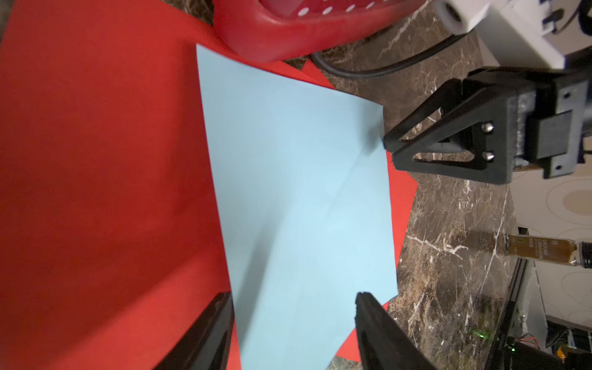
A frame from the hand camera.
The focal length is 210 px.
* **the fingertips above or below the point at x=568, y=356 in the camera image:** Above
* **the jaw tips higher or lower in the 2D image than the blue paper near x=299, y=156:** Lower
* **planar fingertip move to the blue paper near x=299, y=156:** Right 4 millimetres, then up 35 millimetres
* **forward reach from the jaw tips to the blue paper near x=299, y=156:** 86 millimetres
